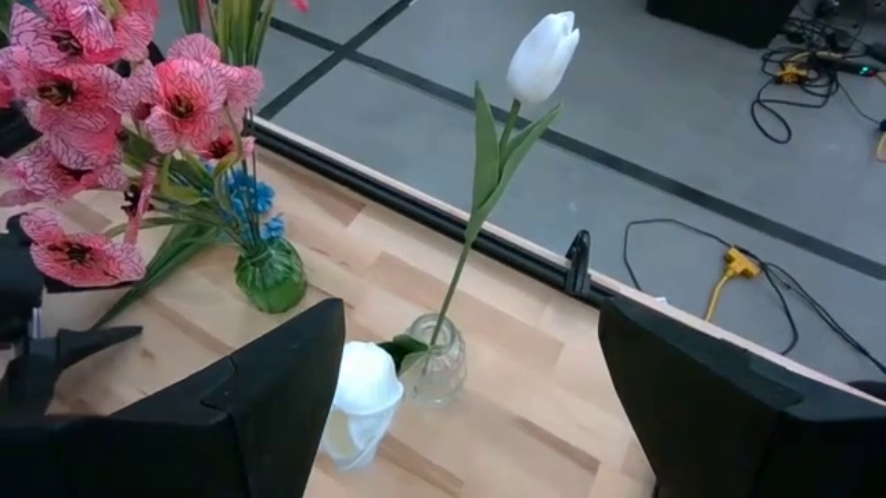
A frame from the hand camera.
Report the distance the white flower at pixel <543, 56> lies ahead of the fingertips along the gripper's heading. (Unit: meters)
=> 0.138 meters
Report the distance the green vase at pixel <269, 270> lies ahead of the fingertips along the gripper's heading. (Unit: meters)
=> 0.306 meters
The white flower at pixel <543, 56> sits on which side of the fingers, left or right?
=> Right
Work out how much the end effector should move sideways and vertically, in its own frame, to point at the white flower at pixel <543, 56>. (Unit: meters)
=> Right by 0.039 meters / up by 0.065 meters
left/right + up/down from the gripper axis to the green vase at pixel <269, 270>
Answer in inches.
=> Left by 7.0 inches / down by 4.8 inches
